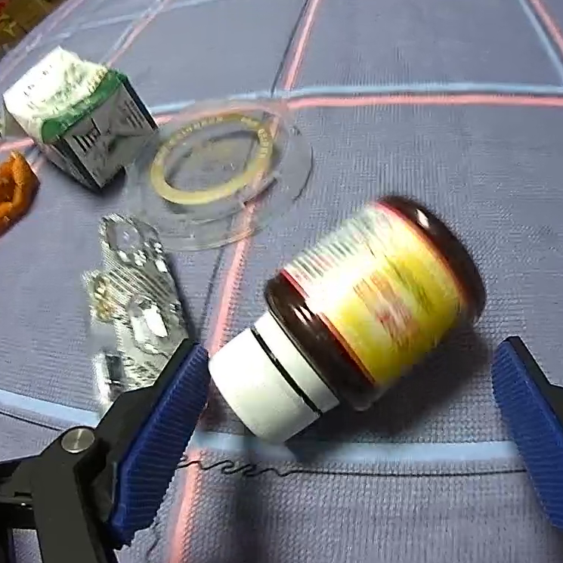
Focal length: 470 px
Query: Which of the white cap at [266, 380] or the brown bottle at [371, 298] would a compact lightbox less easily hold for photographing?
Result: the brown bottle
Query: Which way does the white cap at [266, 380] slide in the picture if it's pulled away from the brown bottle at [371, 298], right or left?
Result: left
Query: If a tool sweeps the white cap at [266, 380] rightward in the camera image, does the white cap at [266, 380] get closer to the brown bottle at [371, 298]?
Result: yes
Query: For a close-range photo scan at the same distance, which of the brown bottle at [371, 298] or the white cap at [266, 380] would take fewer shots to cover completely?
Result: the white cap
